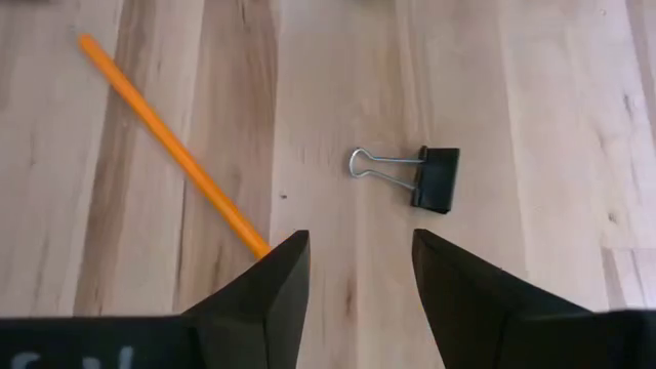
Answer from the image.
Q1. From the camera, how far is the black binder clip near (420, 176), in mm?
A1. 171 millimeters

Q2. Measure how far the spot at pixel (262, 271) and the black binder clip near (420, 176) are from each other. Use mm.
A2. 116 millimeters

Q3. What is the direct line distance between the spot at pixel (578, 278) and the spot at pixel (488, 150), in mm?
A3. 81 millimeters

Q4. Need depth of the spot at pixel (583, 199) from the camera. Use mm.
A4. 182 millimeters

